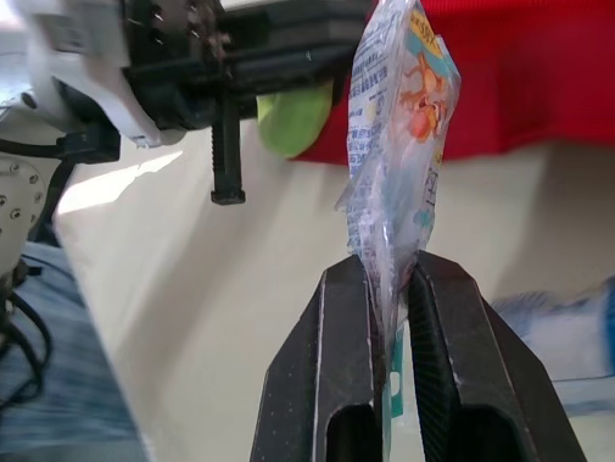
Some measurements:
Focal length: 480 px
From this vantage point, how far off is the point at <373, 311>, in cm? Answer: I'd say 7.5 cm.
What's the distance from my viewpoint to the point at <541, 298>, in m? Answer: It's about 0.123 m away.
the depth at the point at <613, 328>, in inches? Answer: Depth: 4.3 in.
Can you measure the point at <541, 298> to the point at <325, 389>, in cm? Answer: I'd say 8.8 cm.
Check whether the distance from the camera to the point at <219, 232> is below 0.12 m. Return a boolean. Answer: false
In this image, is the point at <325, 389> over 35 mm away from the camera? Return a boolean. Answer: true
